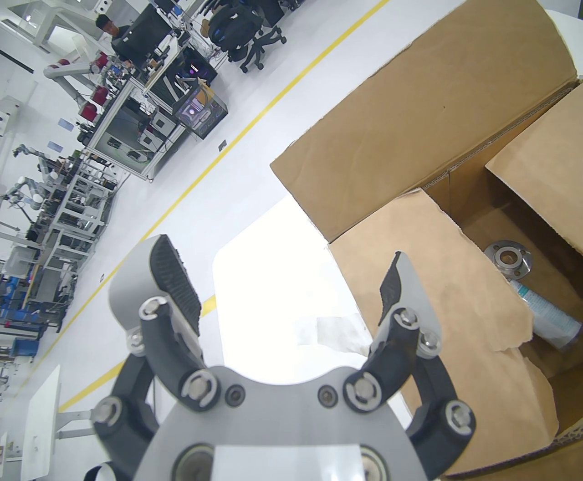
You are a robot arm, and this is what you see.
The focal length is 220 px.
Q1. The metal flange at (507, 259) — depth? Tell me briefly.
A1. 279 millimeters.

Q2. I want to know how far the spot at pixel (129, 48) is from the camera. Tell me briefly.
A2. 2157 millimeters, roughly.

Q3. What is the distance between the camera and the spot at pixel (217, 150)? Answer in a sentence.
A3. I'd estimate 2239 millimeters.

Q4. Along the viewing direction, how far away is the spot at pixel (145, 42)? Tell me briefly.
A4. Somewhere near 2269 millimeters.

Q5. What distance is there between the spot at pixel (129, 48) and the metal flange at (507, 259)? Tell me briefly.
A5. Looks like 3465 millimeters.

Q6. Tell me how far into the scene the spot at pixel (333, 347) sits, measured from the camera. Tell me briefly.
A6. Estimated at 384 millimeters.

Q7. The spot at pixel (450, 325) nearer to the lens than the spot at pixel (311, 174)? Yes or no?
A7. yes

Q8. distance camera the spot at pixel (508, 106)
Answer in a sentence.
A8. The camera is 192 millimeters from the spot at pixel (508, 106).

